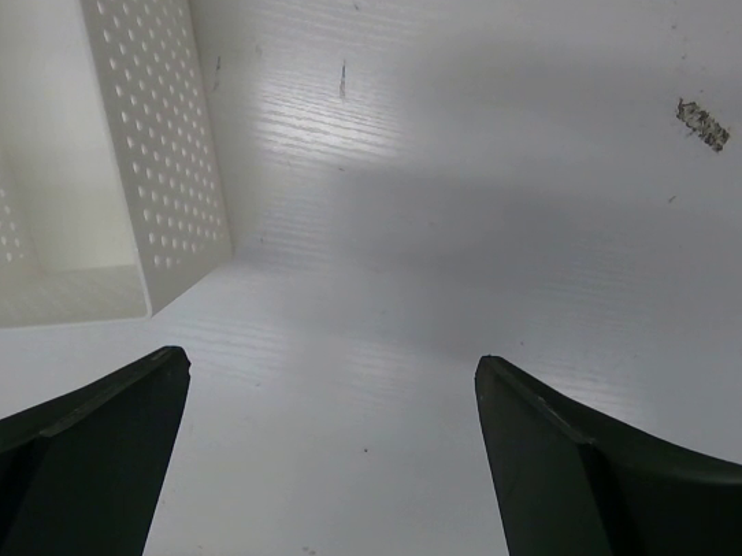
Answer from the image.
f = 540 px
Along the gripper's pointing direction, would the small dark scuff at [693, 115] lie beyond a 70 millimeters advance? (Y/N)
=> Y.
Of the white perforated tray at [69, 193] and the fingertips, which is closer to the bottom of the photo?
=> The fingertips.
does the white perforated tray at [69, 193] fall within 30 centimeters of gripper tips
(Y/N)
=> Y.
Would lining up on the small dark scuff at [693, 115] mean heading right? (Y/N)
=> Y.
